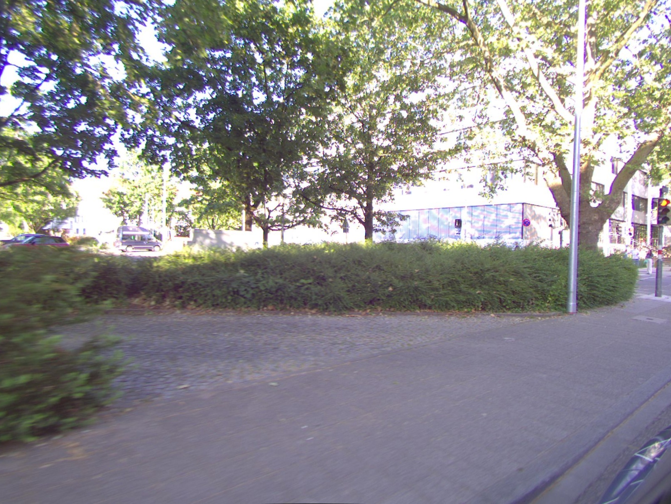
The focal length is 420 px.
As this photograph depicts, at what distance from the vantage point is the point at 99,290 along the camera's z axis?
27.5 feet

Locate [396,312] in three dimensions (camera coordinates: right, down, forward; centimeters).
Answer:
(128, 122, 884)

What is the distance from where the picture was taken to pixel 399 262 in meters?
9.49

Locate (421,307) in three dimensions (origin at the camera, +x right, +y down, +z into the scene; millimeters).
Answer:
(1814, 1135, 8983)

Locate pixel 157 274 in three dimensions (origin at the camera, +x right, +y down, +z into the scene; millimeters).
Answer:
(-3854, 480, 8810)

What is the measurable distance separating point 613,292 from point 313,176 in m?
18.8

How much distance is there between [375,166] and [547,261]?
13413 millimetres

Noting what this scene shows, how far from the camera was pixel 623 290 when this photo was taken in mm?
11699

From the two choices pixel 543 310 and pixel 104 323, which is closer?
pixel 104 323

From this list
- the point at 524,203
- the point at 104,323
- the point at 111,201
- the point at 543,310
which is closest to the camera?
the point at 104,323

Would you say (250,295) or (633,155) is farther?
(633,155)

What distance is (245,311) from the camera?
840 cm

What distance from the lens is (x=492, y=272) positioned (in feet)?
30.4

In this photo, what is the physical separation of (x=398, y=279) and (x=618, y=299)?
22.0 feet

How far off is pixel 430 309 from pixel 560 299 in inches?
127

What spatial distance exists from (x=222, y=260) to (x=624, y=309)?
976 centimetres

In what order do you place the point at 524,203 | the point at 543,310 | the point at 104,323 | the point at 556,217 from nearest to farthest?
the point at 104,323 → the point at 543,310 → the point at 556,217 → the point at 524,203

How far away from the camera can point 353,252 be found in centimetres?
1038

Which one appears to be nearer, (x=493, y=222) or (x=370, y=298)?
(x=370, y=298)

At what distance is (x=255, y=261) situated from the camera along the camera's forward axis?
9.58 meters

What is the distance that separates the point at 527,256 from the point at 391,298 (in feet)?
12.0

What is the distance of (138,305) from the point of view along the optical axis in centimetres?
837

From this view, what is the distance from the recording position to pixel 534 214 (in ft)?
126
